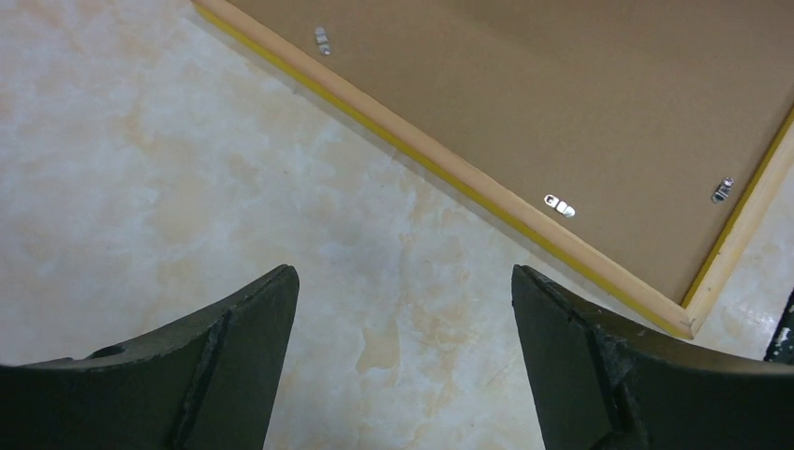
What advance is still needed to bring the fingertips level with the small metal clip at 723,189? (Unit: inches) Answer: 5.1 inches more.
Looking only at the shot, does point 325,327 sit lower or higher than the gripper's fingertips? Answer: Point 325,327 is lower in the shot.
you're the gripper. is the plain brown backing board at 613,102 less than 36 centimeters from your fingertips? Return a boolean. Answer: true
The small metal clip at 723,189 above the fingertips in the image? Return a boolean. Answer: True.
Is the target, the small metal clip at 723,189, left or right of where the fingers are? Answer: Should be right.
